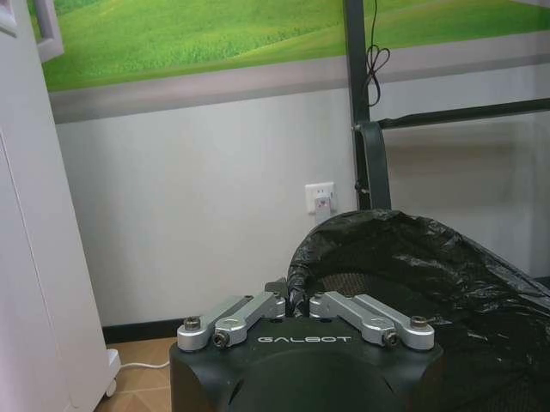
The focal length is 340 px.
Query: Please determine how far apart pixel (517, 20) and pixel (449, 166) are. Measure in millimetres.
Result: Around 418 mm
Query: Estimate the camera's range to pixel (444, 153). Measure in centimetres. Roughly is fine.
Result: Around 97 cm
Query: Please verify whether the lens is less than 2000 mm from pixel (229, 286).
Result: Yes
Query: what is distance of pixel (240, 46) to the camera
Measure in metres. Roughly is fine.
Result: Around 0.91 m
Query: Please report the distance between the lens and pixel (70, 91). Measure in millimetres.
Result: Around 925 mm
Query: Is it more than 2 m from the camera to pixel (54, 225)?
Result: No
